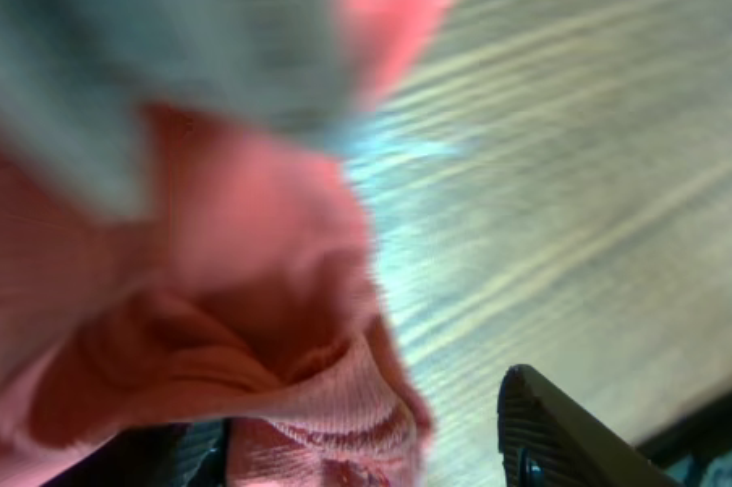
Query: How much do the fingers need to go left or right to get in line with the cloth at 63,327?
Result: left 0.07 m
